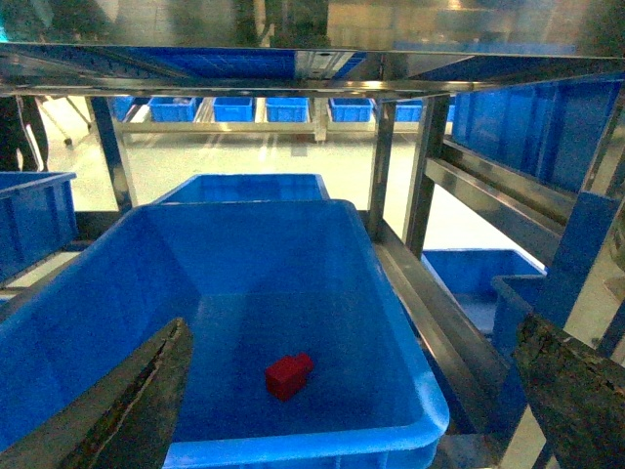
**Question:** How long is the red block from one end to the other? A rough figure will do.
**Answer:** 6 centimeters.

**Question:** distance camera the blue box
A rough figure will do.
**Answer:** 45 centimeters.

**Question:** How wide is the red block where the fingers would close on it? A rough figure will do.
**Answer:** 4 centimeters.

